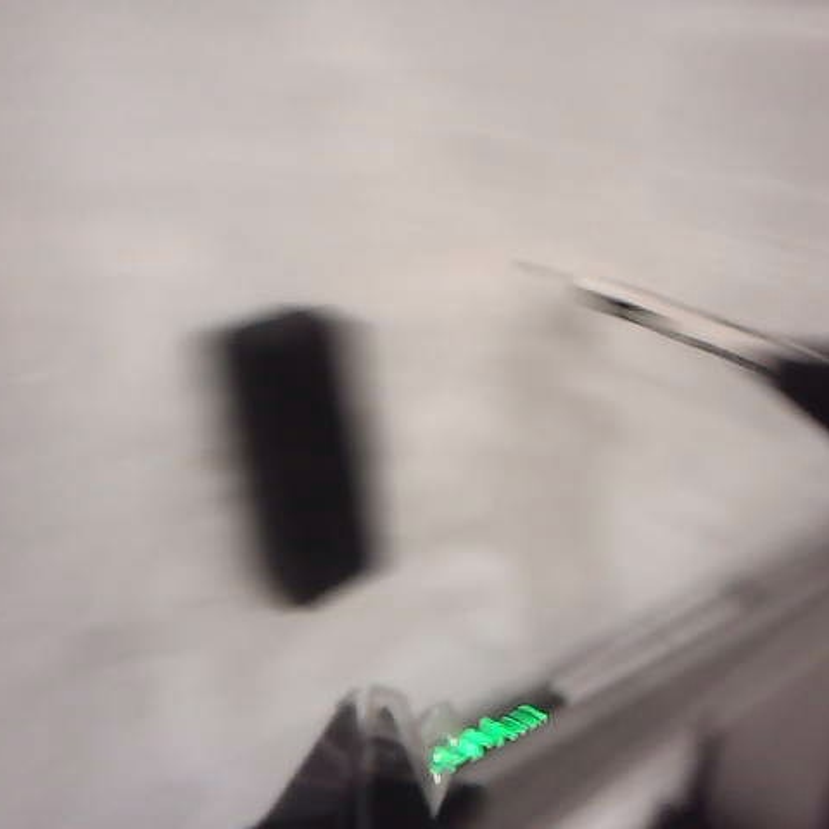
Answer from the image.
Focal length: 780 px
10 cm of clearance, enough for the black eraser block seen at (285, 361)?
Yes
